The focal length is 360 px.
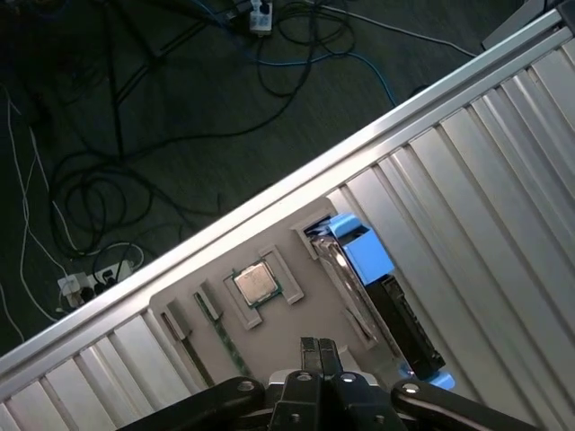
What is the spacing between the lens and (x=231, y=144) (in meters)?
1.152

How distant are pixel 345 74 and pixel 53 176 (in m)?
1.010

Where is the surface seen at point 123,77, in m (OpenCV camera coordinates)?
(-0.529, -0.458, 1.137)

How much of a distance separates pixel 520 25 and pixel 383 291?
1190mm

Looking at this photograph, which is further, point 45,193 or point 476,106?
point 45,193

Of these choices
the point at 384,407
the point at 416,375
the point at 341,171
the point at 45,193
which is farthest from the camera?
the point at 45,193

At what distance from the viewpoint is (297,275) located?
0.349 meters

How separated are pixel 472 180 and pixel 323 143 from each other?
2.702ft

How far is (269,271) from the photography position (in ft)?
1.117

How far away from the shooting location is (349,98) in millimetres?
1164

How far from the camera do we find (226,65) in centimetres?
115.6

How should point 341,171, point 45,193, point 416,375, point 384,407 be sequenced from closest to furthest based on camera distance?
point 384,407, point 416,375, point 341,171, point 45,193

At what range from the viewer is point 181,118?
115.1 centimetres

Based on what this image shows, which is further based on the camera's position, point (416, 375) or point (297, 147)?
point (297, 147)

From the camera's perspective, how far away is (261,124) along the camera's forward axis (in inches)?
45.50

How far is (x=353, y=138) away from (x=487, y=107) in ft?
0.480

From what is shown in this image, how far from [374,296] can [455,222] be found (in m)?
0.204

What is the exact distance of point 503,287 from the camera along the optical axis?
364 millimetres

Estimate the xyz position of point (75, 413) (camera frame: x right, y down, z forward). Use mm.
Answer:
(-210, 192, 348)

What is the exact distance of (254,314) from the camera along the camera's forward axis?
1.117 ft

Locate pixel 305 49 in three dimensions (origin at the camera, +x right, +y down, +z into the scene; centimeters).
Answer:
(5.8, -55.9, 116.4)

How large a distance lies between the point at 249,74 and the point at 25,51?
73.0 cm
